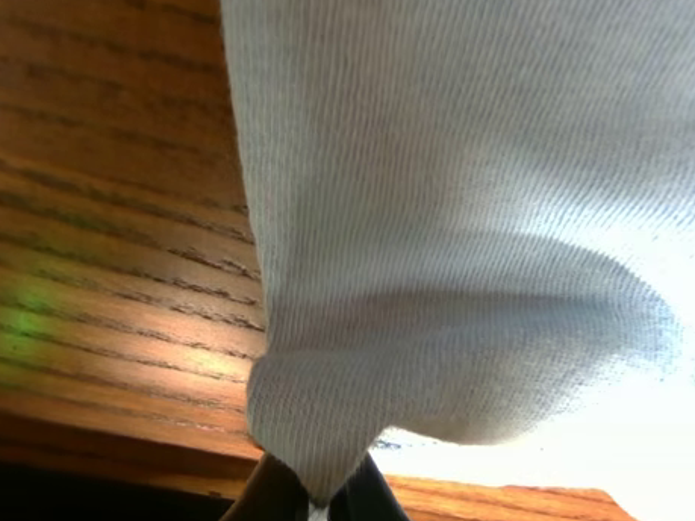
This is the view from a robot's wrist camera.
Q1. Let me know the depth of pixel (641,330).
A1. About 3.2 in

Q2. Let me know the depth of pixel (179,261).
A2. About 2.9 in

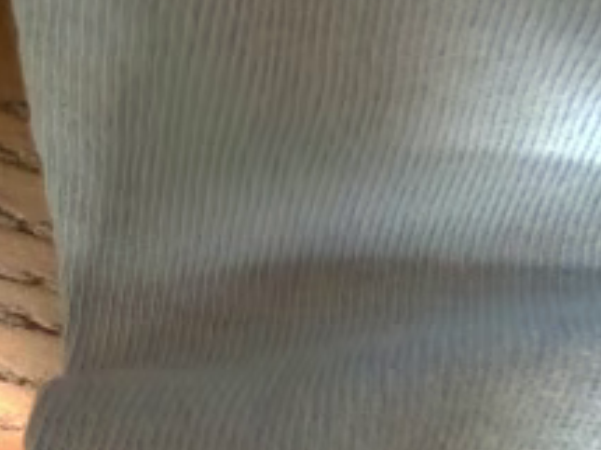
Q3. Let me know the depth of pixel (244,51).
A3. About 2.6 in

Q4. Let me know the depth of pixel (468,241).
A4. About 3.1 in

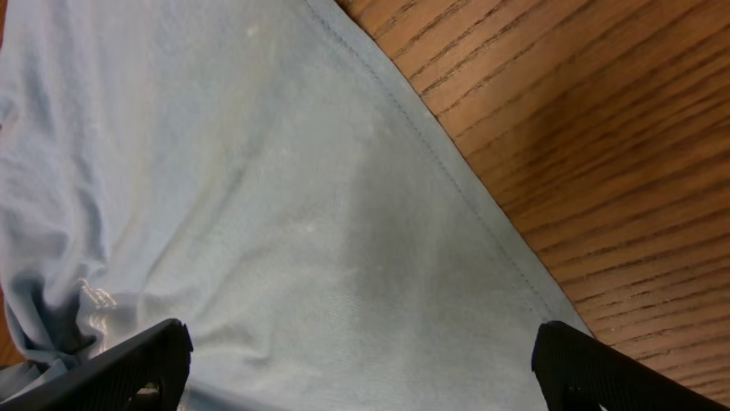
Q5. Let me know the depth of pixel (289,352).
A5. About 8.5 in

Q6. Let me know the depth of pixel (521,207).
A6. About 6.0 in

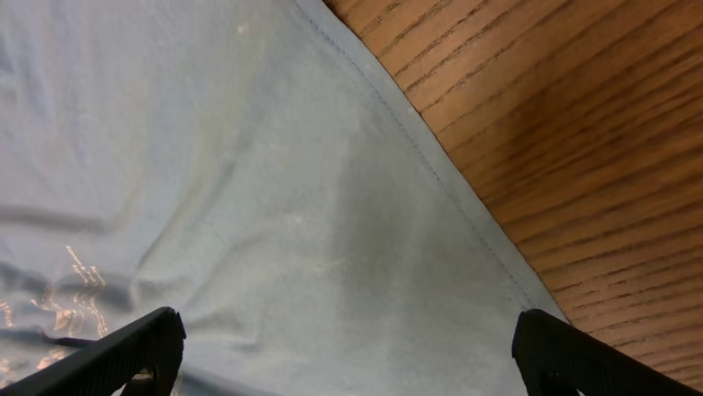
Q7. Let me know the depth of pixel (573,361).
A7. About 2.8 in

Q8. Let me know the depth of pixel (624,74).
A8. About 4.9 in

